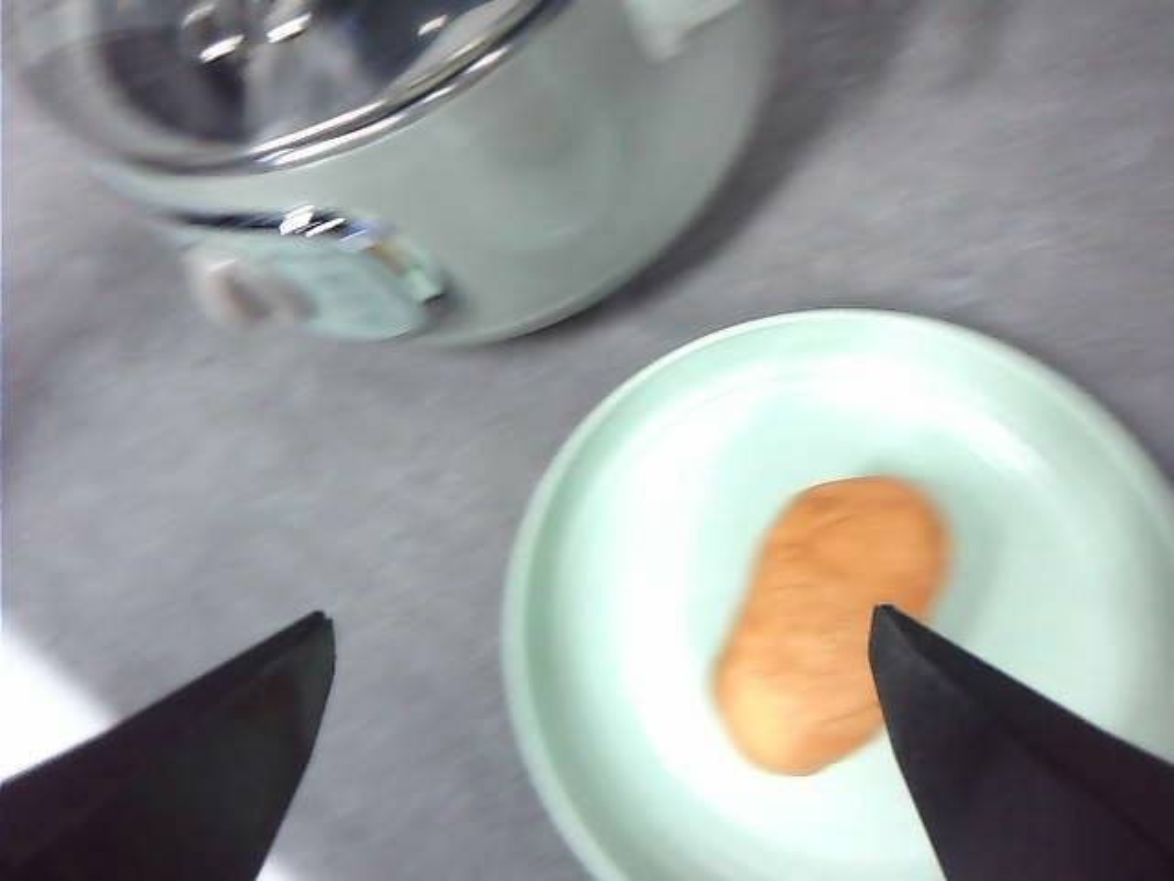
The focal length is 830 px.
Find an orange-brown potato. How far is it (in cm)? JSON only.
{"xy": [857, 542], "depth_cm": 22.0}
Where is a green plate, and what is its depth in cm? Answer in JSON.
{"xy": [650, 512], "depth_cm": 29.4}
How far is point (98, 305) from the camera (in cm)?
42.3
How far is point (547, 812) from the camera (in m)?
0.281
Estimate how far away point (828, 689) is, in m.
0.212
